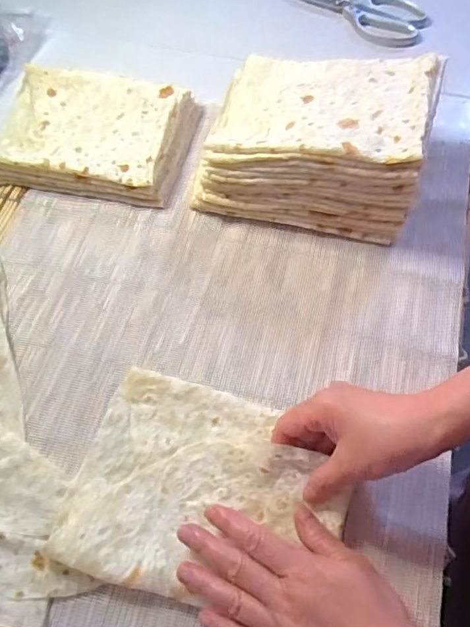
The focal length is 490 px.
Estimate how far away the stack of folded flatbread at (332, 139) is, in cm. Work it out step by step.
Endpoints: (203, 149), (426, 149)
Real size ≈ 23.6 cm
Size in pixels = 426 - 203 = 223 px
Distance = focal length * real size / size in pixels = 490 * 23.6 / 223 = 51.9 cm
